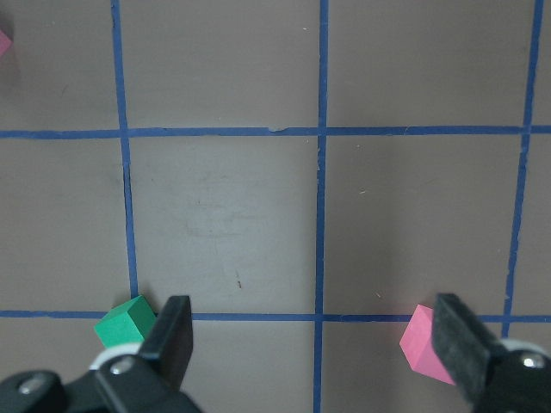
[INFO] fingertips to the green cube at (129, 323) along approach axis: 285 mm
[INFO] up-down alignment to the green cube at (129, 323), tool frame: 164 mm down
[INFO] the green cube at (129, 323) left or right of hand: left
